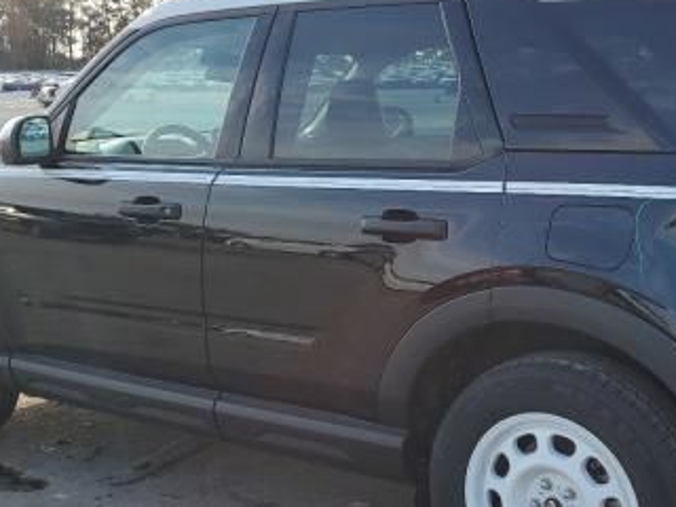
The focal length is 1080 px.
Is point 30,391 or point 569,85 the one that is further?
point 30,391

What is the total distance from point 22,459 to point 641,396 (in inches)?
124

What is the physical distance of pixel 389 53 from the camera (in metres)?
3.67

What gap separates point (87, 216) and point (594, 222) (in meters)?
2.16

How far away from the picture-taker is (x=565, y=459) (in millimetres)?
3188

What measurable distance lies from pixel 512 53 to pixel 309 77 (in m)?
0.83

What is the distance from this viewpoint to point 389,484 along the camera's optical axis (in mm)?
4685

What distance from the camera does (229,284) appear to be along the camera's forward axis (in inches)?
154

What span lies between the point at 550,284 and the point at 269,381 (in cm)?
122

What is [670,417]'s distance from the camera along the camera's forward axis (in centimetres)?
301

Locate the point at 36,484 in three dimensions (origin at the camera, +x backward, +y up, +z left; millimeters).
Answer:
(-4757, -1001, 1293)

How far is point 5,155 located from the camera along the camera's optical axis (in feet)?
15.3

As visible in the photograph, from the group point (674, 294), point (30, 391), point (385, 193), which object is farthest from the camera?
point (30, 391)

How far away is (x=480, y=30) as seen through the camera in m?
3.41

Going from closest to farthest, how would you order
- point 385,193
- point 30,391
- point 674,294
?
point 674,294 < point 385,193 < point 30,391

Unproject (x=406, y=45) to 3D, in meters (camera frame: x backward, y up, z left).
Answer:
(-3.62, 0.69, -0.23)

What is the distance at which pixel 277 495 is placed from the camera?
459 centimetres

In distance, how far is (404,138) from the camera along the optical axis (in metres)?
3.57

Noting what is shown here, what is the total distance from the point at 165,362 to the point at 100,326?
1.22 ft

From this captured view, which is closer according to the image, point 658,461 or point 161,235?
point 658,461

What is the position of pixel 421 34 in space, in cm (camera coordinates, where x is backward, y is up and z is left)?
(-358, 72, -28)

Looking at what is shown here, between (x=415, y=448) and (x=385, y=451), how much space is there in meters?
0.11
